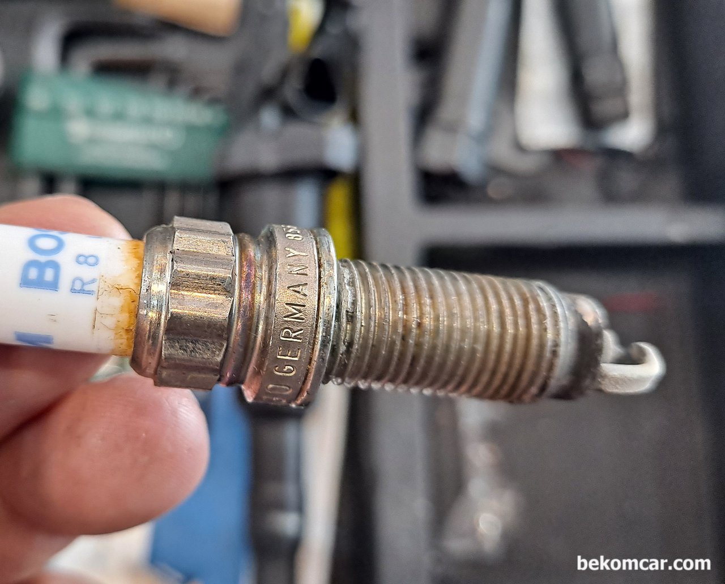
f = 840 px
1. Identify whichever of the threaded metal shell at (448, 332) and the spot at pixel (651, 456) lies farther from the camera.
the spot at pixel (651, 456)
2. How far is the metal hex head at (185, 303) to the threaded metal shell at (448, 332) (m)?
0.025 metres
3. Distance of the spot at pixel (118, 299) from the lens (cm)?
7.5 centimetres
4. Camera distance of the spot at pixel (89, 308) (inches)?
2.9 inches
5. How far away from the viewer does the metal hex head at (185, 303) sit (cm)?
7.2 centimetres
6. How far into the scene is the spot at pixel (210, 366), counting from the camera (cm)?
7.4 centimetres
